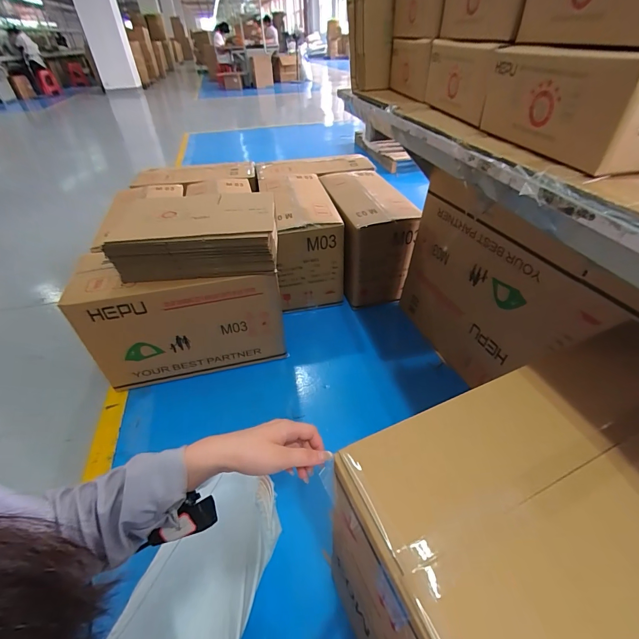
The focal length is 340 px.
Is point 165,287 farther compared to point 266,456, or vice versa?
point 165,287

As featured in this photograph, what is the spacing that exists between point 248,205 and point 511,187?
710 mm

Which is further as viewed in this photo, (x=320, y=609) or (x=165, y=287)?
(x=165, y=287)

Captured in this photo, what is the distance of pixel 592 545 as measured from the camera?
32.6 centimetres

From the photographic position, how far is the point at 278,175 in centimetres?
158.8

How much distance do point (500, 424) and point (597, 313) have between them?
1.480 ft

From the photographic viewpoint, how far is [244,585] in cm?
50.9

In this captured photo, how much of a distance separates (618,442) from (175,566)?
0.61 m

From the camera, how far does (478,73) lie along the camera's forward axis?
58.6 centimetres

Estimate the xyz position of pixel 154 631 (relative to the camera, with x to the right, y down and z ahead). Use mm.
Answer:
(-213, 402, 435)

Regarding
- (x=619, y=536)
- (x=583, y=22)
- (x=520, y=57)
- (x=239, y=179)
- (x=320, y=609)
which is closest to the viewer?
(x=619, y=536)

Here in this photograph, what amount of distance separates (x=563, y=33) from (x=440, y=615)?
2.222 feet

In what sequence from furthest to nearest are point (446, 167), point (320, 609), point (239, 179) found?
point (239, 179) > point (320, 609) > point (446, 167)

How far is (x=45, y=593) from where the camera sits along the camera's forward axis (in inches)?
7.85

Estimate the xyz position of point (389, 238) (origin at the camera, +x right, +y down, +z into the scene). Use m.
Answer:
(0.250, -0.289, 1.208)

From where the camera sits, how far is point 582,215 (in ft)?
1.26

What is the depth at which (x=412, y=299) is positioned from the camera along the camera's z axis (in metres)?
1.34

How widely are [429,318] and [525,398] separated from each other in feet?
2.65

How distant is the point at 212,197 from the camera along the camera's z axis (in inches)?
41.27

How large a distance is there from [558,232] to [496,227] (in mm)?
487

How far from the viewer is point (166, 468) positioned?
0.36 m

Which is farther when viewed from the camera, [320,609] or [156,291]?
[156,291]

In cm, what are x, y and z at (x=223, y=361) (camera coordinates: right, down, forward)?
(-32.5, 14.1, 114.2)
